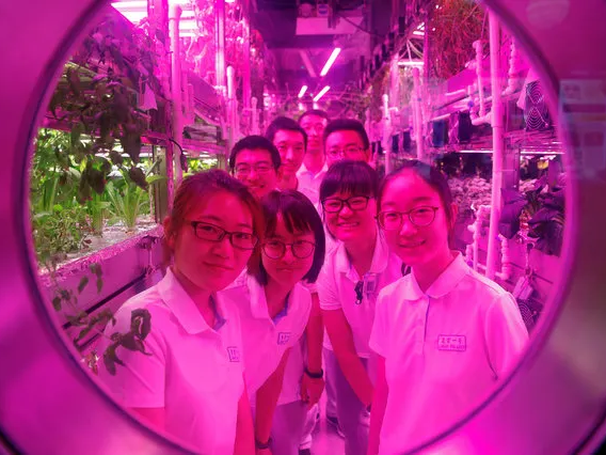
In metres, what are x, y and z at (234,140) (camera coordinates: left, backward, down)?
(0.60, -4.13, -0.76)

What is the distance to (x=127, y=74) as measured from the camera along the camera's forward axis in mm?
1415

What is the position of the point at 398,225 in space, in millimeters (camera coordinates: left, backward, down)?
(-225, -1111, -4)

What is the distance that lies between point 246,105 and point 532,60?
4915mm

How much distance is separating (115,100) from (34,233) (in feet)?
1.82

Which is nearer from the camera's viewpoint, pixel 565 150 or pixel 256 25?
pixel 565 150

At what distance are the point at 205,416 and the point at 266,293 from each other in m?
0.48

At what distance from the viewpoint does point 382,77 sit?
562 centimetres

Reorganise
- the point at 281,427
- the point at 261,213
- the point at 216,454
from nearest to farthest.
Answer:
the point at 216,454, the point at 261,213, the point at 281,427

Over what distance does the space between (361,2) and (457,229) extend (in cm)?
361

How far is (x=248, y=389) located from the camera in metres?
1.37

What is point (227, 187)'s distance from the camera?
107cm

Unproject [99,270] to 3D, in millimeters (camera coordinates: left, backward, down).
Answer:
(672, -1557, 143)

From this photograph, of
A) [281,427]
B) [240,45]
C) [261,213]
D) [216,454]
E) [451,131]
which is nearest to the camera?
[216,454]

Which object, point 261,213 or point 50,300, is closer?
point 50,300

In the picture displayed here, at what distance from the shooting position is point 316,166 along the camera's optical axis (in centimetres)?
346

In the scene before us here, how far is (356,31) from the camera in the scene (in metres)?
4.92

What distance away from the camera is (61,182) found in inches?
50.8

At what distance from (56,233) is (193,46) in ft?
7.17

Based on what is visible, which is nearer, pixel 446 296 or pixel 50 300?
pixel 50 300

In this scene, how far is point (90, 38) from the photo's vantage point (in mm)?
1256

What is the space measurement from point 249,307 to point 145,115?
76 centimetres

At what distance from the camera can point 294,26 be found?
180 inches
